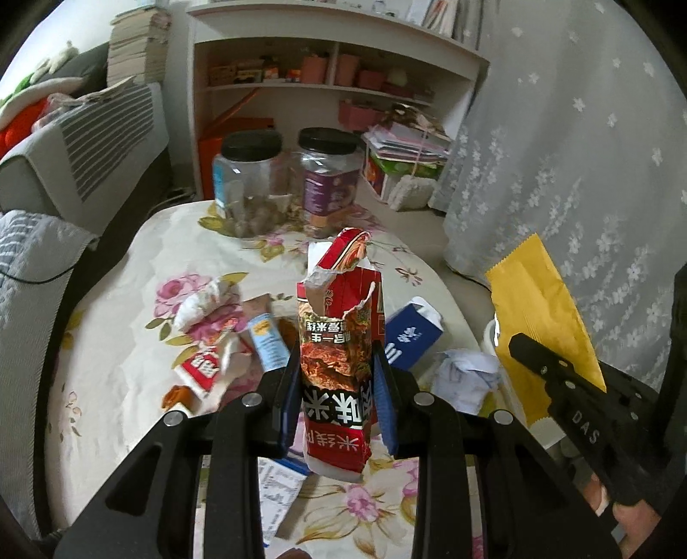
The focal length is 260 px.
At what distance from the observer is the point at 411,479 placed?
207 mm

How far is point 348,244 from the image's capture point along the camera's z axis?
110mm

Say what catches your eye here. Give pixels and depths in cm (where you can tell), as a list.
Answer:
- flowered table (129, 267): 33.9 cm
- striped grey sofa (86, 151)
- light-blue packet (269, 340): 24.0 cm
- curtain (580, 151)
- blue carton (412, 336): 28.7 cm
- torn red noodle carton (339, 327): 9.7 cm

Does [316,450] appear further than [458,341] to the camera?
No

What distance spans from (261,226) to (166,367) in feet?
0.870

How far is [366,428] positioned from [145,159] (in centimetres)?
98.3

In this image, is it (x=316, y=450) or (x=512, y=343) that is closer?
(x=316, y=450)

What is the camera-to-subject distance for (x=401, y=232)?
95.0 centimetres

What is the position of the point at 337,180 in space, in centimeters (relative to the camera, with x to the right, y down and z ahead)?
(-0.2, -15.5, 37.4)

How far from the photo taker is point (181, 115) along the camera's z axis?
79.6 centimetres

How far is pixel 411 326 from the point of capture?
0.296 meters

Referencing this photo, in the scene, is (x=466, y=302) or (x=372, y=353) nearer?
(x=372, y=353)

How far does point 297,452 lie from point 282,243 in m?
0.305

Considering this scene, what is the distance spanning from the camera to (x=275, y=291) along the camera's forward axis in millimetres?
349

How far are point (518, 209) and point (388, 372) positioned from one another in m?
0.716

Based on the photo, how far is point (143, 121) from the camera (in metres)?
0.565

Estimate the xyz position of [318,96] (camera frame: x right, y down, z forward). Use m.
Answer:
(-0.092, -0.853, 0.985)

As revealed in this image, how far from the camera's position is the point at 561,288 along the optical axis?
0.132m
